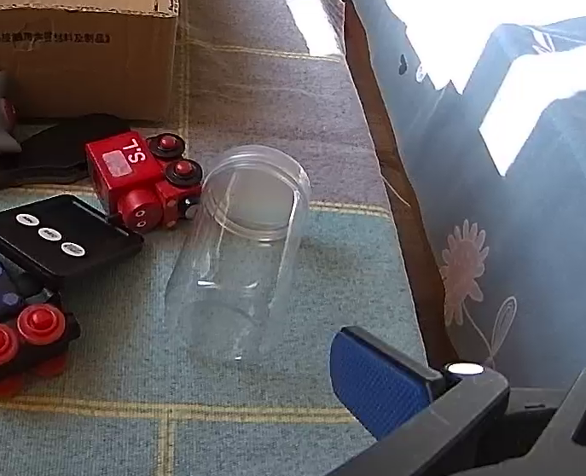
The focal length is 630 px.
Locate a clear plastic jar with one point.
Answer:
(240, 252)

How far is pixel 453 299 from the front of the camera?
0.893m

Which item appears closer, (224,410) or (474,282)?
(224,410)

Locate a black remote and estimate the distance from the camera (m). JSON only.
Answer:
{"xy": [60, 244], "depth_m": 0.270}

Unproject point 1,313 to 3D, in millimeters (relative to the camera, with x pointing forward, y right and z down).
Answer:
(238, -117, 33)

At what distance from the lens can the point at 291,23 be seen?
1.646ft

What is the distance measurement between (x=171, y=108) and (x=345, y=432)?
0.229 meters

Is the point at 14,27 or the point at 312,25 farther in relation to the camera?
the point at 312,25

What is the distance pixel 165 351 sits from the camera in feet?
0.913

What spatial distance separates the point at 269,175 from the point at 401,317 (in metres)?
0.101

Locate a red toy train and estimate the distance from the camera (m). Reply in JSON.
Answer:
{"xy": [146, 180], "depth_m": 0.308}

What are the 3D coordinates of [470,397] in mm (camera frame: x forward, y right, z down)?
(88, 26, 23)

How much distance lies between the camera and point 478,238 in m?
0.850

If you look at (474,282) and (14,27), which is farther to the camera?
(474,282)

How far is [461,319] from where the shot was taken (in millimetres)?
866

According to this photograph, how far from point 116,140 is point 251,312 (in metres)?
0.116

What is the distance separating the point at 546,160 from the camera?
72.1 cm

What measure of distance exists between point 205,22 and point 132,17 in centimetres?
16.8

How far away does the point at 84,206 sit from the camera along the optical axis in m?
0.313

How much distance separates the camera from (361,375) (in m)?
0.126
